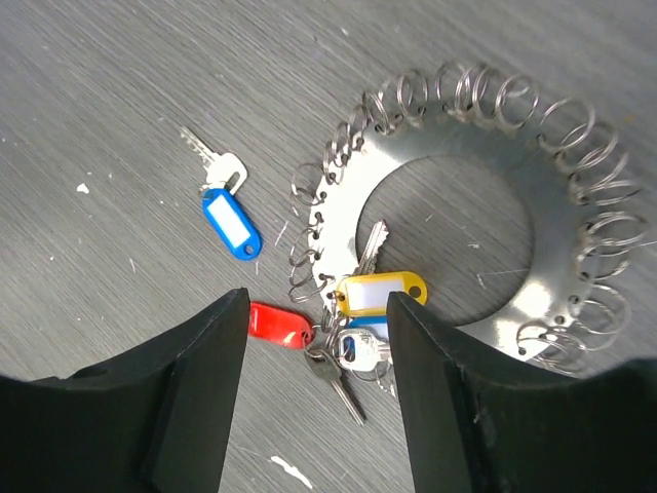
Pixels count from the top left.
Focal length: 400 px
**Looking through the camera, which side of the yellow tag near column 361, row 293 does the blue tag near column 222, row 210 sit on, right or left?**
left

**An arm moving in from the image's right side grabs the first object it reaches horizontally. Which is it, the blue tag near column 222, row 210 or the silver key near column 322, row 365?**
the silver key

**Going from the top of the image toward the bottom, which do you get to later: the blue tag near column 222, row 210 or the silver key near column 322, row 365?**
the silver key

